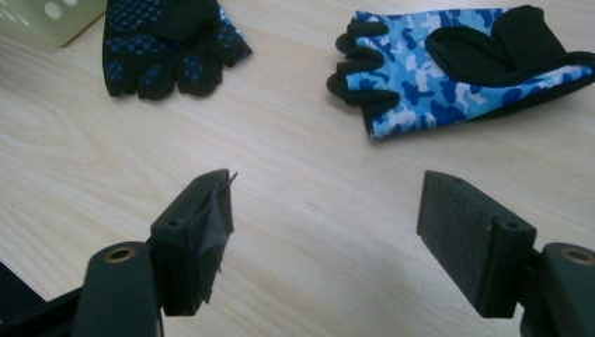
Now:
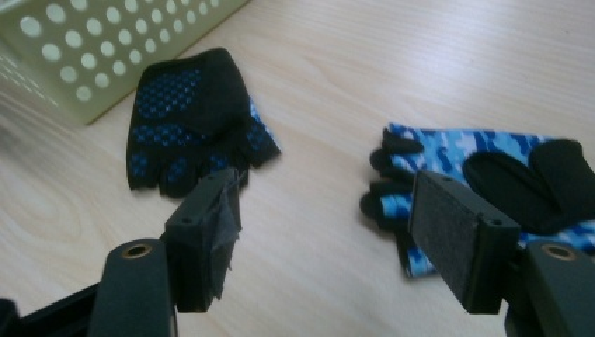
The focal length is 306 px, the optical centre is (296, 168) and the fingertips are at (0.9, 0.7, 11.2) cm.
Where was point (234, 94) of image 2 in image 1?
[203, 1]
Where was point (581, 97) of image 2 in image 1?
out of view
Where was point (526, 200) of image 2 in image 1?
[485, 63]
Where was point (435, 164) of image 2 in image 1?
[400, 44]
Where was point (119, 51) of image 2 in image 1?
out of view
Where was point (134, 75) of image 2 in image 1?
out of view
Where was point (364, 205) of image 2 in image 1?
[331, 85]
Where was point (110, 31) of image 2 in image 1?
out of view
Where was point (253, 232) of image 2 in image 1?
[228, 120]
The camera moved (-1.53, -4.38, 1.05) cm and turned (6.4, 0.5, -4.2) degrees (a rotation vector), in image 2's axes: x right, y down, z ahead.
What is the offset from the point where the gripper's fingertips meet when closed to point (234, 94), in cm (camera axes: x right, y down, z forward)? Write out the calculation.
In image 1: (203, 1)
Lens distortion: small
With the camera's turn undone = (203, 1) rotated by (-6.4, -0.5, 4.2) degrees = (216, 37)
Parallax in y = 37 - 94 = -57 px
Pixels from centre = 37 - 168 = -131 px
Depth = (focal length * move down - pixels from centre * move ahead) / parallax = (306 * (-4.38) - (-131) * 1.05) / (-57) = (-1340.28 - (-137.55)) / (-57) = -1202.73 / (-57) = 21.1 cm
Right of the camera = (x - centre x) * depth / focal length = (234 - 296) * 21.1 / 306 = -4.3 cm
Down from the camera = (y - centre y) * depth / focal length = (94 - 168) * 21.1 / 306 = -5.1 cm
Offset = (right, down, depth) - fingertips = (-4.3, -5.1, 21.1) - (0.9, 0.7, 11.2) = (-5.2, -5.8, 9.9) cm
Between the fingers? no
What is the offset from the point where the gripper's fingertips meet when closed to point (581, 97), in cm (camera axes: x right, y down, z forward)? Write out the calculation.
In image 1: out of view, so can't triangulate
Depth by eye ≈ 20.2 cm
Right of the camera ≈ 19.0 cm
Down from the camera ≈ -4.7 cm
Offset = (right, down, depth) - fingertips = (19.0, -4.7, 20.2) - (0.9, 0.7, 11.2) = (18.1, -5.4, 9.0) cm
Between the fingers? no
